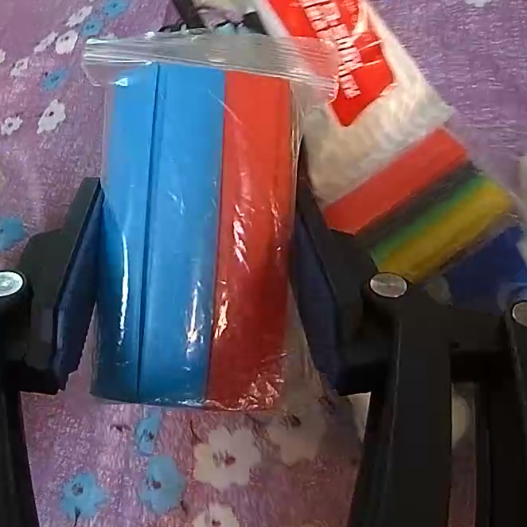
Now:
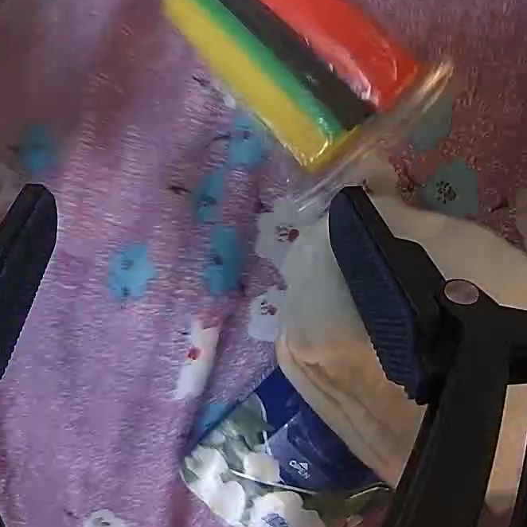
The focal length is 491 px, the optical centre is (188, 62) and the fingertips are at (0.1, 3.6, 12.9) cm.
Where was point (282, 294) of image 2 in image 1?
[224, 510]
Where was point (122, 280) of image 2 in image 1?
[73, 503]
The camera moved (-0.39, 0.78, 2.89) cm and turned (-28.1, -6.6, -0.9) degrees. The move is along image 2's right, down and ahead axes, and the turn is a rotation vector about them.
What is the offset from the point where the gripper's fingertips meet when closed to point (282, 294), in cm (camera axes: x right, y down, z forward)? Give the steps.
Match in image 1: (224, 510)
Lens distortion: too large to triangulate
Estimated depth: about 14.3 cm
Right of the camera: about 3.0 cm
Down from the camera: about 7.4 cm
From the fingertips = (right, down, depth) - fingertips = (3.0, 7.4, 14.3) - (0.1, 3.6, 12.9) = (2.9, 3.8, 1.4) cm
Between the fingers? no
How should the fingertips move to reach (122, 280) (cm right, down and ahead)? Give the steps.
Match in image 1: (73, 503)
Lens distortion: too large to triangulate
Estimated depth: about 16.8 cm
Right of the camera: about -2.5 cm
Down from the camera: about 8.1 cm
From the fingertips = (right, down, depth) - fingertips = (-2.5, 8.1, 16.8) - (0.1, 3.6, 12.9) = (-2.6, 4.5, 3.9) cm
Between the fingers? no
